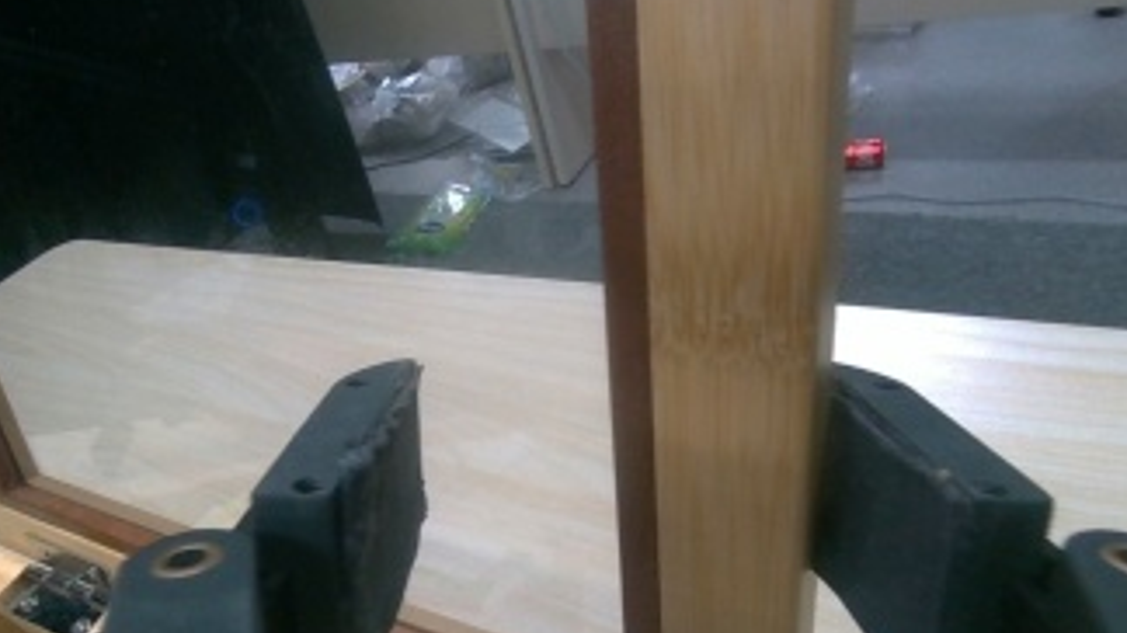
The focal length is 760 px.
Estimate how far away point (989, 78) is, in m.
1.65
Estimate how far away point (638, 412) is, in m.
0.09
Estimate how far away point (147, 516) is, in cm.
18.5
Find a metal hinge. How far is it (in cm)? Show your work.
Position in the image: (57, 589)
Opposite edges: (40, 628), (76, 556)
Size in pixels = sqrt((76 - 40)^2 + (628 - 556)^2) = 80 px
Actual size ≈ 2.0 cm
Distance from the camera = focal length * actual size / size in pixels = 760 * 2.0 / 80 = 19.0 cm
